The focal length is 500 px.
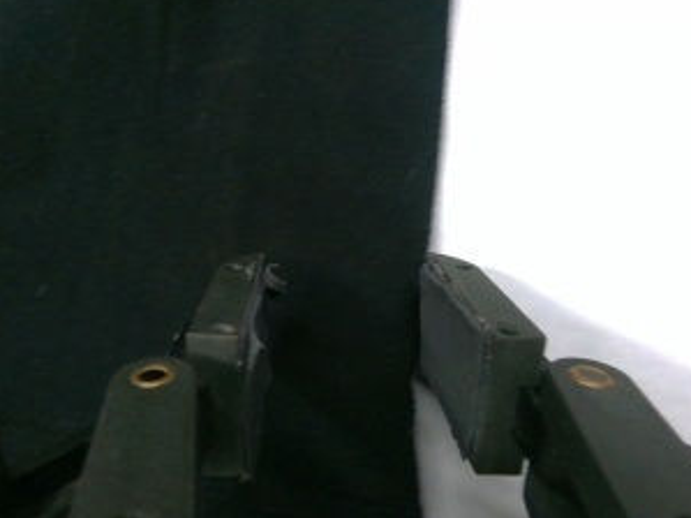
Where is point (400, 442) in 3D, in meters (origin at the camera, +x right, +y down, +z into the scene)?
(0.012, 0.041, 0.113)

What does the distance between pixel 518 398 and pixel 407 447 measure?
0.043 m

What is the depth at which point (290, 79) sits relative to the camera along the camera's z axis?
162 mm

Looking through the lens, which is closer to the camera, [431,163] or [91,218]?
[431,163]

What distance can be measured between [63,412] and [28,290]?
4.3 centimetres

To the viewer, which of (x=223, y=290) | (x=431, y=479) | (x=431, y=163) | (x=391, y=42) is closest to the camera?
(x=223, y=290)

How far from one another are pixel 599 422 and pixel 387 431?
58mm

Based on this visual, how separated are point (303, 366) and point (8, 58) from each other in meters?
0.163

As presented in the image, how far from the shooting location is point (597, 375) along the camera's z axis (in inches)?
2.86

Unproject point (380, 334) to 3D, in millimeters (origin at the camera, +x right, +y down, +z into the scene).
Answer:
(8, 18, 123)

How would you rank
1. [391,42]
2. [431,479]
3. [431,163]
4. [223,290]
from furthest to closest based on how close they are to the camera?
1. [391,42]
2. [431,163]
3. [431,479]
4. [223,290]

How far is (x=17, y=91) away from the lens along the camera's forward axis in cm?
17.3

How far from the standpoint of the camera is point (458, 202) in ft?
0.430

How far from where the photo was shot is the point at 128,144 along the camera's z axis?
0.166m

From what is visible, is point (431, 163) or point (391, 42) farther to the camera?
point (391, 42)

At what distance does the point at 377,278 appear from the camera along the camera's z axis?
0.129m

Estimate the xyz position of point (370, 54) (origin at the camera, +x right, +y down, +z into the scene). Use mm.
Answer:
(8, -64, 160)

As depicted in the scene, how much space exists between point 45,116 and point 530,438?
182mm

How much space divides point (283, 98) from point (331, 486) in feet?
0.378

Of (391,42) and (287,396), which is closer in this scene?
(287,396)

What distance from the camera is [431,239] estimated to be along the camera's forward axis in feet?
0.424

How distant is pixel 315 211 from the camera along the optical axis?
143mm

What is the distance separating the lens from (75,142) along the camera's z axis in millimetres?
168
